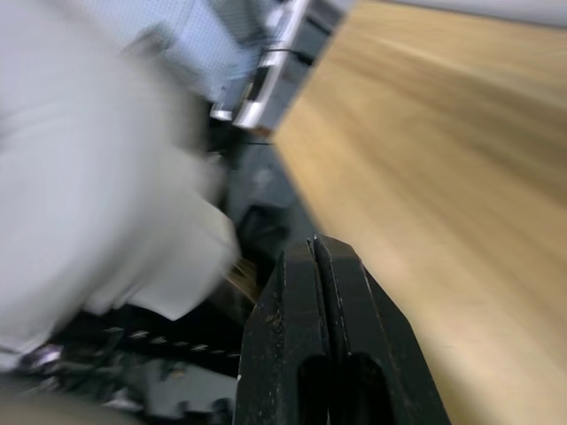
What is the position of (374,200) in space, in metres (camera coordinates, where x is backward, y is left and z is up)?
(-0.386, -0.099, 0.010)

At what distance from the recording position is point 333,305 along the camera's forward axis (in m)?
0.067

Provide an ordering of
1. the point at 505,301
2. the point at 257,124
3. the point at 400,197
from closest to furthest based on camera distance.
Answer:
the point at 505,301, the point at 400,197, the point at 257,124

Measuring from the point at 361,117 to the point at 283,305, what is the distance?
1.441ft

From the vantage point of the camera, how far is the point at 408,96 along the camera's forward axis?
0.403m

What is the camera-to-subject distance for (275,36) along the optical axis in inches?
39.44

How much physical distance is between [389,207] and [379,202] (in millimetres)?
17

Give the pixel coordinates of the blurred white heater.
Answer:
(98, 178)

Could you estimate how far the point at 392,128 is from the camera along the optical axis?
40.6 cm

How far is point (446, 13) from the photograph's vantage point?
40.2cm

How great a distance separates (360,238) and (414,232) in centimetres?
6.8

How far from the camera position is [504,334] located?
236 millimetres

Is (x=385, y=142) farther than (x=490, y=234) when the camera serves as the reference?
Yes

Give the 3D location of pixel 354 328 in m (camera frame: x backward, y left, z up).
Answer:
(-0.061, -0.012, -0.021)

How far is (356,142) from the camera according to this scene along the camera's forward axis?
45.4cm

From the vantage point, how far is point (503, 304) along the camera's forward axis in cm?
24.4

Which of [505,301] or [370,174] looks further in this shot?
[370,174]

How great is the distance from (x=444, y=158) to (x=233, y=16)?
1039mm
